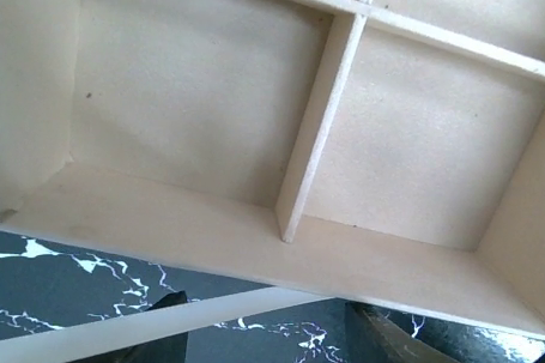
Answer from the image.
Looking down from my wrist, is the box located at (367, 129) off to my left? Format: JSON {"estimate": false}
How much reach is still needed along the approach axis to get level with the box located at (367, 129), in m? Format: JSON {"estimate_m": 0.057}
